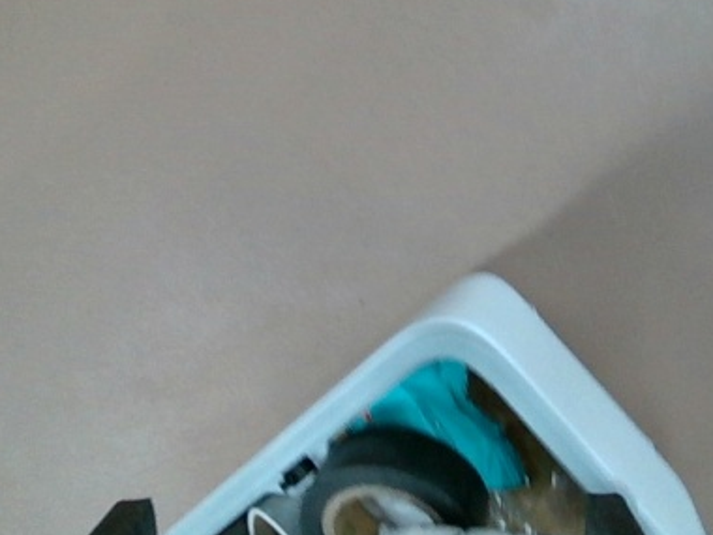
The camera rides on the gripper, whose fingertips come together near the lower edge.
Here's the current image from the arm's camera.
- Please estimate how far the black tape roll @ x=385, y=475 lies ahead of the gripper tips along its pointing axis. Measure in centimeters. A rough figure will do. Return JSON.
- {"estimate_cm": 5}
